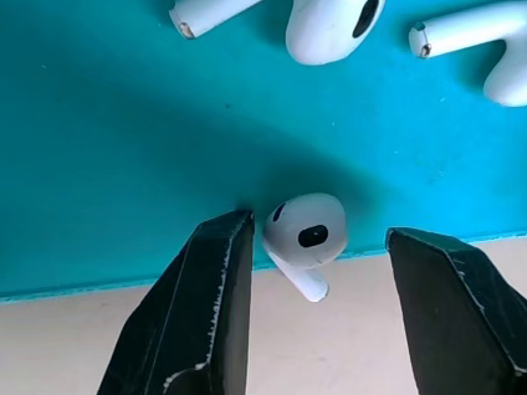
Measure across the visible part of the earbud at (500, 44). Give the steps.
Real size ≈ 1.9 cm
Edge pixels: (490, 5), (516, 106)
Apparent size = sqrt((516 - 490)^2 + (106 - 5)^2) = 104 px
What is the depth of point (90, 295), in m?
0.105
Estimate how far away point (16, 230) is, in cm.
9.2
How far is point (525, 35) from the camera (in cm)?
8.1
